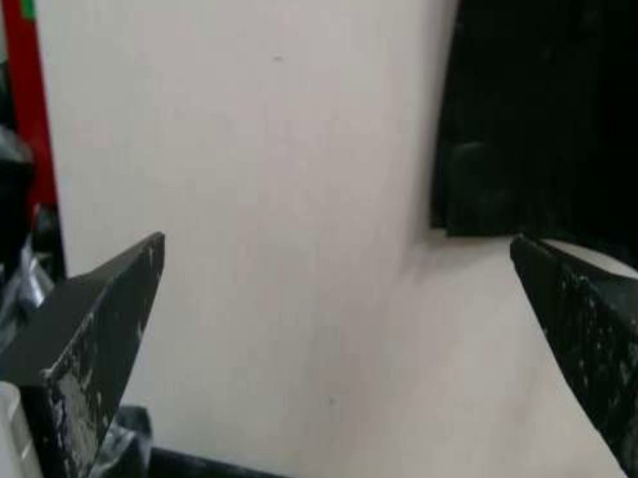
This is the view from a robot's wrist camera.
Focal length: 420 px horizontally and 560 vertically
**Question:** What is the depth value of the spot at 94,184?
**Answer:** 19.9 in

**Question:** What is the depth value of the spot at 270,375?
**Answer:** 22.2 in

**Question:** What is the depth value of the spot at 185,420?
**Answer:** 23.8 in

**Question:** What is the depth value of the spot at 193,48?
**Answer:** 17.4 in

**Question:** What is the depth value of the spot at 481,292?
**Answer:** 19.3 in

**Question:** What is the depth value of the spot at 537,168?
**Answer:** 16.6 in

